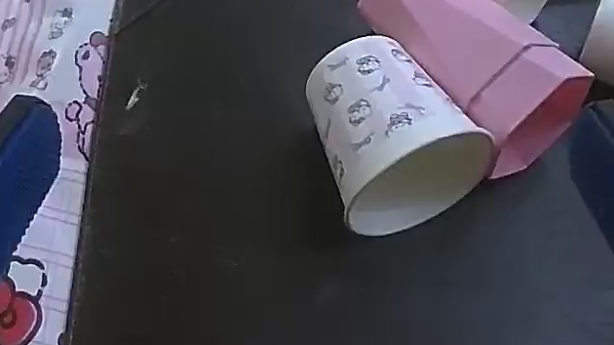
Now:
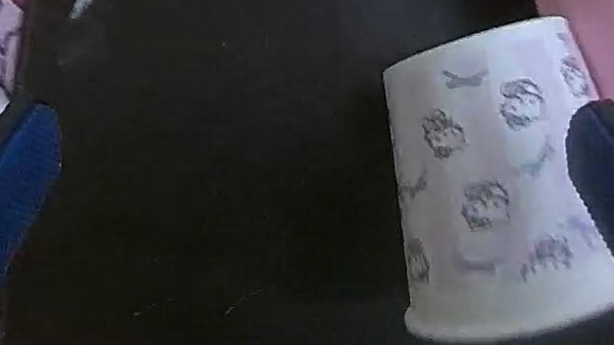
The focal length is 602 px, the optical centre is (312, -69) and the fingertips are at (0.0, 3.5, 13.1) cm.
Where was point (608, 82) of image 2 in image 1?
[428, 65]
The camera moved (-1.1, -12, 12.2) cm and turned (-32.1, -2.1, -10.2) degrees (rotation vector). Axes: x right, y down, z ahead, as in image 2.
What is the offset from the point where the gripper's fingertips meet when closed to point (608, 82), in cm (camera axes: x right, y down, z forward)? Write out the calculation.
In image 1: (428, 65)
Lens distortion: large, but it has little effect on this depth
With the camera's turn undone = (428, 65) rotated by (32.1, 2.1, 10.2) degrees = (460, -259)
Disparity in y = -259 - 82 = -341 px
Pixels from centre = -259 - (-69) = -190 px
Depth = (focal length * move down - pixels from centre * move ahead) / disparity = (602 * (-12) - (-190) * 12.2) / (-341) = (-7224 - (-2318)) / (-341) = -4906 / (-341) = 14.4 cm
Right of the camera: about 8.0 cm
Down from the camera: about 4.1 cm
Offset = (right, down, depth) - fingertips = (8.0, 4.1, 14.4) - (0.0, 3.5, 13.1) = (8.0, 0.6, 1.3) cm
Would the fingertips close on that exact spot? no
